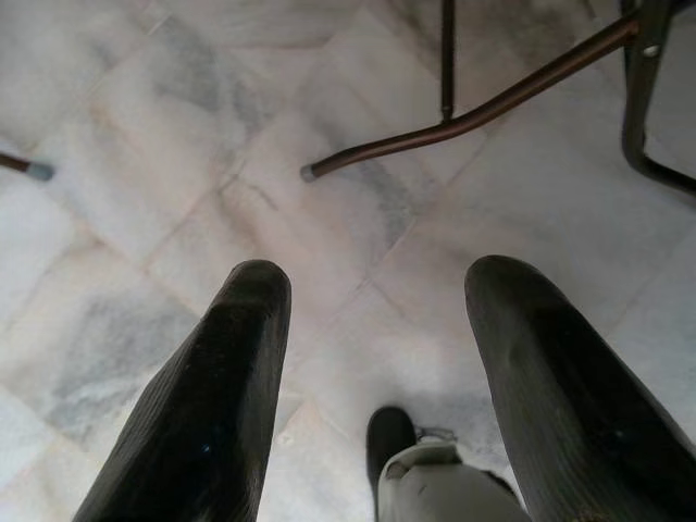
The depth of the spot at pixel 270,64 exceeds that of the spot at pixel 660,171 by 0.176 m.
The scene depth at the spot at pixel 319,299 is 0.661 m.
A string stretched from the spot at pixel 660,171 to the spot at pixel 327,311 would measure 0.478 m.
Seen from the camera, the spot at pixel 189,61 lies at a depth of 0.742 m.
